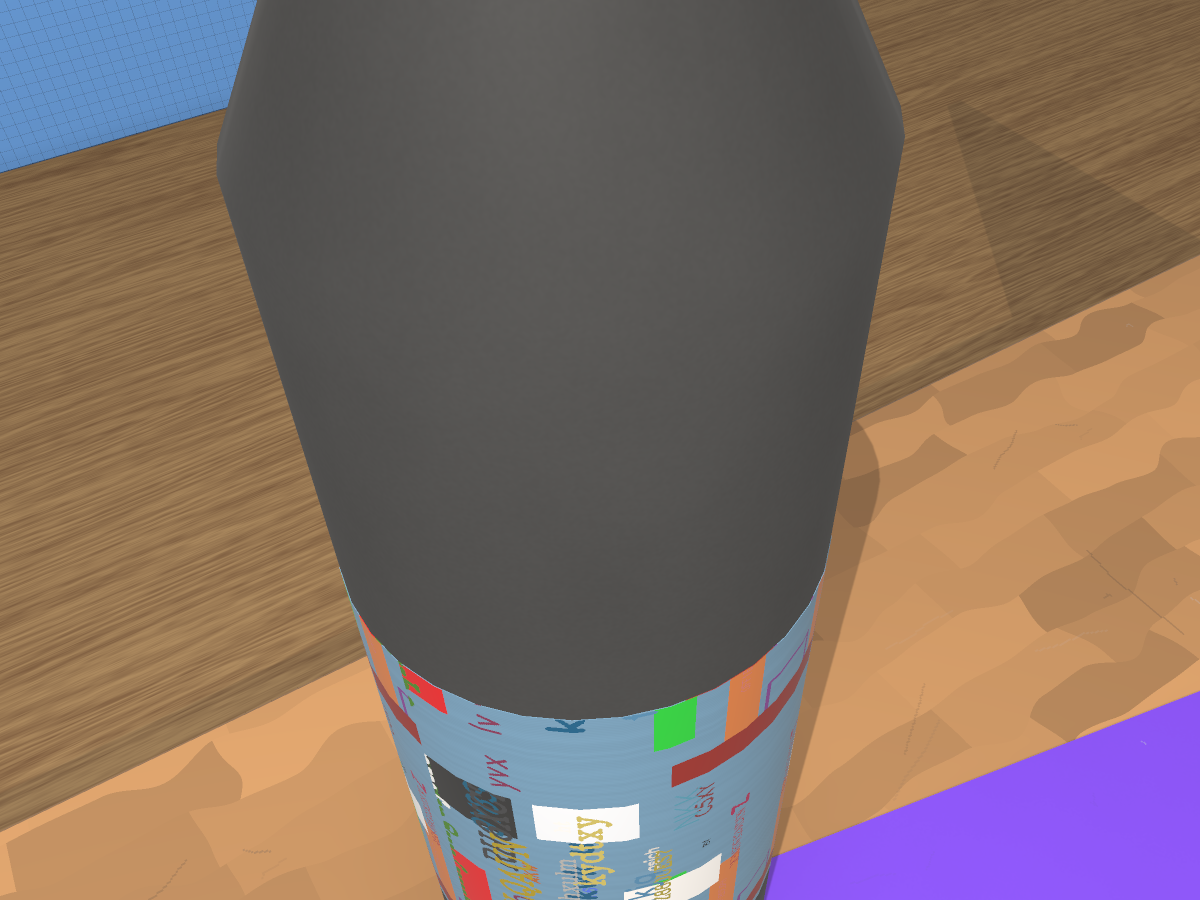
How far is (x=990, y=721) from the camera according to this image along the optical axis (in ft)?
1.122

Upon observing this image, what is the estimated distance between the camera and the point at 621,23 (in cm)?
10.7

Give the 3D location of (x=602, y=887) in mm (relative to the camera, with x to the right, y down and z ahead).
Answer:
(0, 84, 214)

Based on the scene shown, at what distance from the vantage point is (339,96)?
11.4cm

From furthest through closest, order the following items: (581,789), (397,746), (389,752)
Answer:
(389,752), (397,746), (581,789)

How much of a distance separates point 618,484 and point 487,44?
0.170 feet

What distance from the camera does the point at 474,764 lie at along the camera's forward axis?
189 mm

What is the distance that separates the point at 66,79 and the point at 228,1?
1.010 feet

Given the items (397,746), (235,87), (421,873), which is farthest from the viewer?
(421,873)

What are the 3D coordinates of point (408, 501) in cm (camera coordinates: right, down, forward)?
(-2.4, 0.7, 14.2)

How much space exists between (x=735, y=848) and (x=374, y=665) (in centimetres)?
8.4

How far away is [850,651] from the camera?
1.185 feet

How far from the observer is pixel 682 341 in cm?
11.9

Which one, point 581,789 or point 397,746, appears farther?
point 397,746

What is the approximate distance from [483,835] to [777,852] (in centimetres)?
13.5

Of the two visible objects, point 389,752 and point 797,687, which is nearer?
point 797,687

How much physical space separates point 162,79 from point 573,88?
7.004 feet

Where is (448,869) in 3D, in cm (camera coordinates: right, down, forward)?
(-3.3, 9.1, 24.1)

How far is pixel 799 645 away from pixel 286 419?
1.382m

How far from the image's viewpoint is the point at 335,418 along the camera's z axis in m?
0.139

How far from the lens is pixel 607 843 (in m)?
0.201

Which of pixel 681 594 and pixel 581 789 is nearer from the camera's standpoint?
pixel 681 594

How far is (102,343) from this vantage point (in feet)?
5.305
